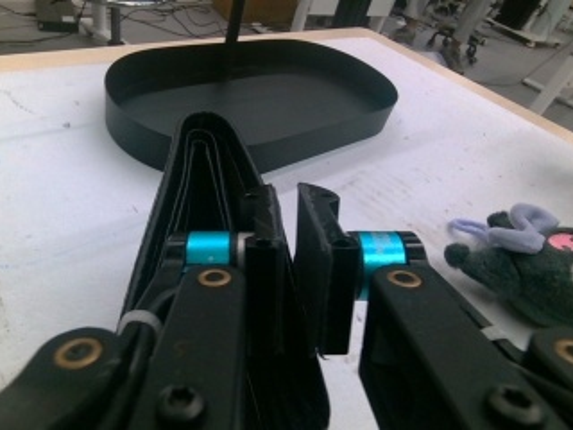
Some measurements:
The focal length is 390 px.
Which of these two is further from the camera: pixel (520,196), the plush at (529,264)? pixel (520,196)
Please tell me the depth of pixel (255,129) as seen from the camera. 33.8 cm
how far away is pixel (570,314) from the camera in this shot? 22.9 cm
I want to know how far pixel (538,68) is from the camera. 353.8 cm
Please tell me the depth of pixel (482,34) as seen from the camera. 380.3 cm
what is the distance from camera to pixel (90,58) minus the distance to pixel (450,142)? -6.8 cm
